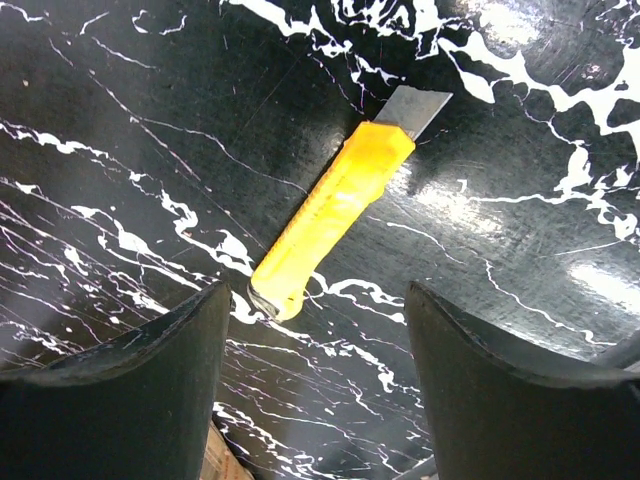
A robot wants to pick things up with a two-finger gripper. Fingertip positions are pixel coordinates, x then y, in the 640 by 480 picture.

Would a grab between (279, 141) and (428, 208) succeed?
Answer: Yes

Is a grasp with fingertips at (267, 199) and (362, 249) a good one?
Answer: Yes

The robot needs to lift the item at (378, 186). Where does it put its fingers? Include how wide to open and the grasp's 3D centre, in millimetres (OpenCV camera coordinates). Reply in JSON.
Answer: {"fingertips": [[278, 194], [364, 240]], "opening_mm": 46, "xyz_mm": [-1, -12, 185]}

